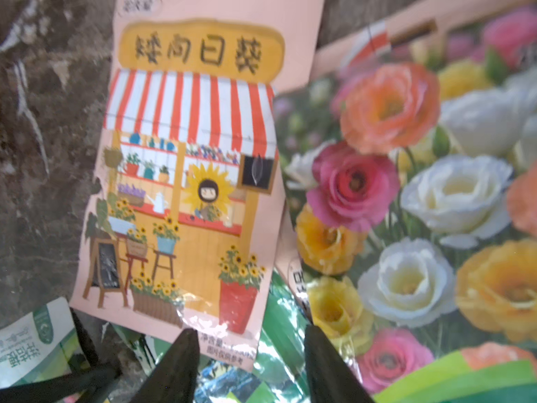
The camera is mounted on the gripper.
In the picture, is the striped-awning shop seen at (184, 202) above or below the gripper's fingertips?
above
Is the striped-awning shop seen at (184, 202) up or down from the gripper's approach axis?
up
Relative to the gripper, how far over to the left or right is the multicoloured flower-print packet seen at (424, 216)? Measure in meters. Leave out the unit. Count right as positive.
0.068
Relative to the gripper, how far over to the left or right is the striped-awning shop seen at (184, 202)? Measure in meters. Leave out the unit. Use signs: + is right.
-0.035
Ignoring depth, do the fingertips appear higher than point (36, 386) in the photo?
yes
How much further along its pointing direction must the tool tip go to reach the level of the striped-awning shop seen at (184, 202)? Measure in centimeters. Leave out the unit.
4.7
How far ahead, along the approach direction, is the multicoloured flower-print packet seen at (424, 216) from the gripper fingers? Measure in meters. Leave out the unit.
0.018
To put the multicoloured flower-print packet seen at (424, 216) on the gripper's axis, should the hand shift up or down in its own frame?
up
